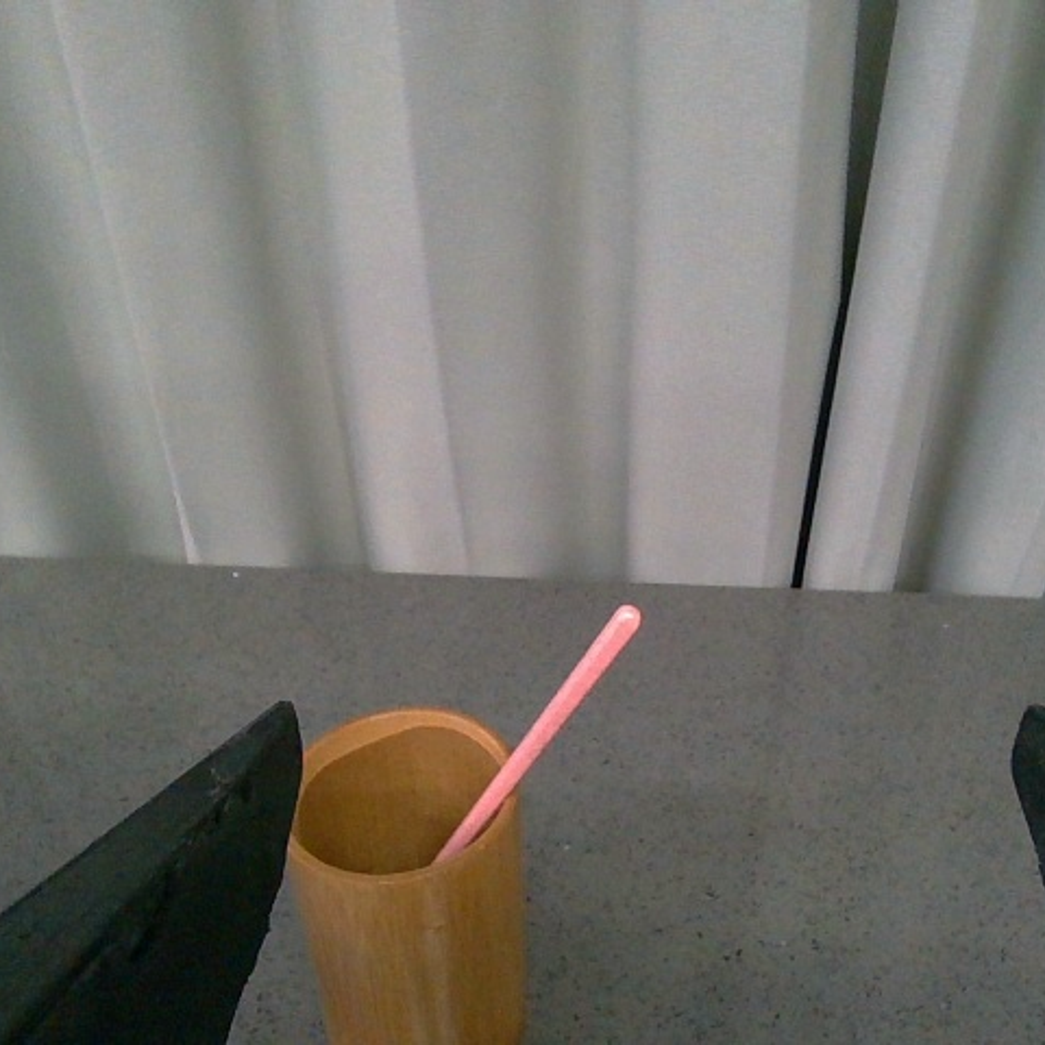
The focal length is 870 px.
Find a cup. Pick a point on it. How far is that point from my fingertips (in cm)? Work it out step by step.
Where the fingertips would meet: at (638, 729), depth ≈ 10.0 cm
Cup: at (416, 941), depth ≈ 27.2 cm
Ahead = object depth - fingertip depth = 27.2 - 10.0 = 17.2 cm
Right of the fingertips ≈ -5.6 cm
Down from the fingertips ≈ 10.6 cm
Straight-line distance = √(ahead² + right² + down²) = √(17.2² + (-5.6)² + 10.6²) = 21.0 cm
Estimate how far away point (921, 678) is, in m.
0.553
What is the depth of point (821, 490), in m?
0.617
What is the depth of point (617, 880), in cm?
41.8
